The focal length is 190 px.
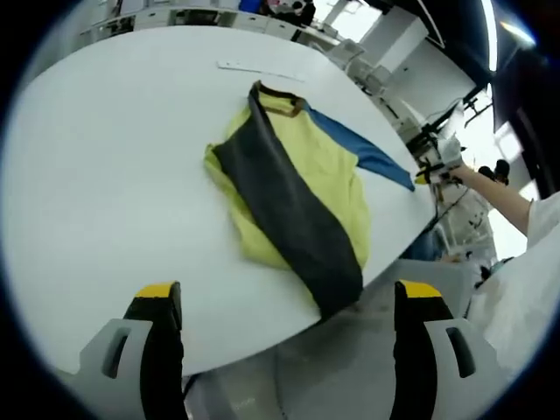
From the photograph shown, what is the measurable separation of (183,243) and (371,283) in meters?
0.318

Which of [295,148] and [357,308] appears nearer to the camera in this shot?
[357,308]

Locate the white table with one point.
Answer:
[105,157]

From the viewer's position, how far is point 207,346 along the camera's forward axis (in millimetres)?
141

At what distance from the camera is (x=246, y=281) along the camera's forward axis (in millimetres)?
195

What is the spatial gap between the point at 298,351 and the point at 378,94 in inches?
146.99

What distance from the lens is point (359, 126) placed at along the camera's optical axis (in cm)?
51.2

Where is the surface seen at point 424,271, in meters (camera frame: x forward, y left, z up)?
(0.266, -0.262, -0.126)

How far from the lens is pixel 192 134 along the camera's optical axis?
0.246 metres

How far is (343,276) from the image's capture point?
0.224 metres

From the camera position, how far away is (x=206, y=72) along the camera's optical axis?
335mm

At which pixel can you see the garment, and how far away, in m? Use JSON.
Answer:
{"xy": [301, 188], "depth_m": 0.275}

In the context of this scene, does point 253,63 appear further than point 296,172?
Yes

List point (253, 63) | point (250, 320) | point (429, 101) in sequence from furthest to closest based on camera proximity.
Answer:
point (429, 101), point (253, 63), point (250, 320)

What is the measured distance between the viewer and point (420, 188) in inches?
21.74

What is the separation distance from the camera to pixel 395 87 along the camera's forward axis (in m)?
3.394

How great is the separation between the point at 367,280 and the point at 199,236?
0.258m

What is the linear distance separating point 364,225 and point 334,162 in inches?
5.14

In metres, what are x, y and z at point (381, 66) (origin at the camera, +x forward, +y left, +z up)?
(2.480, -1.823, 2.671)

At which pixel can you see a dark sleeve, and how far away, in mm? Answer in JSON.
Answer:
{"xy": [293, 210], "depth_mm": 232}
